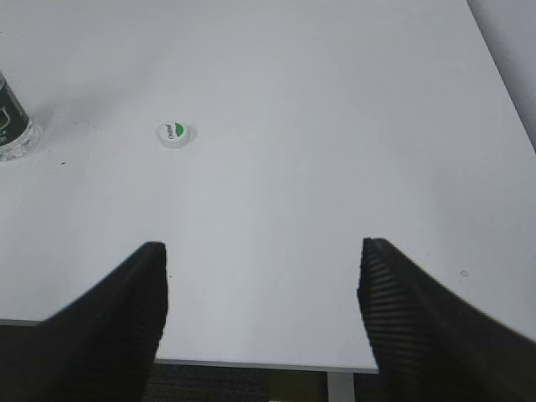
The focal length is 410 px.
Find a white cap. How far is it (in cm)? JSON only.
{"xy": [173, 134], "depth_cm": 44.6}
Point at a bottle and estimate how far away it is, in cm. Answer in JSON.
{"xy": [19, 134], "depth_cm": 41.7}
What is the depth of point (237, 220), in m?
0.400
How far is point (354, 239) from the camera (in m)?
0.392
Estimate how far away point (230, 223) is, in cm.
39.8
